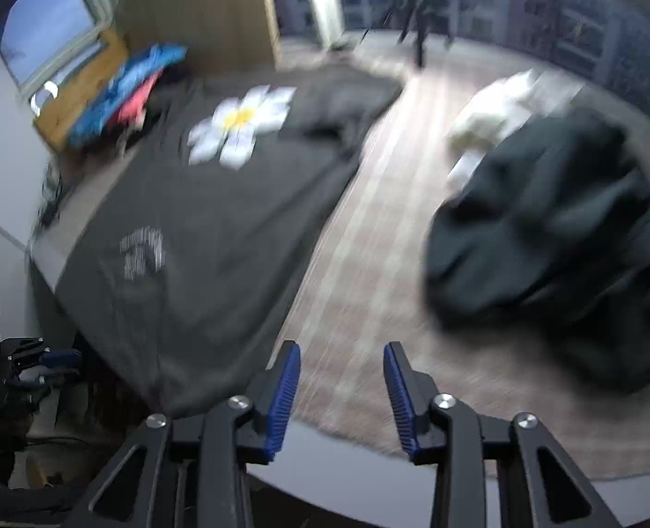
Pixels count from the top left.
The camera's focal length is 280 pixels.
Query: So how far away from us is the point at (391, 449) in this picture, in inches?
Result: around 6.8 in
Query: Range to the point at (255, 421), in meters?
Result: around 0.071 m
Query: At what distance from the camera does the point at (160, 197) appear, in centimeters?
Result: around 36.6 cm
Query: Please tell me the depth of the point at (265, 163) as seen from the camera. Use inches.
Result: around 13.3 in
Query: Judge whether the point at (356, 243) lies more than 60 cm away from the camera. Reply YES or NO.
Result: NO
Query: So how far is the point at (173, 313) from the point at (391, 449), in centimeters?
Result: around 24.7 cm
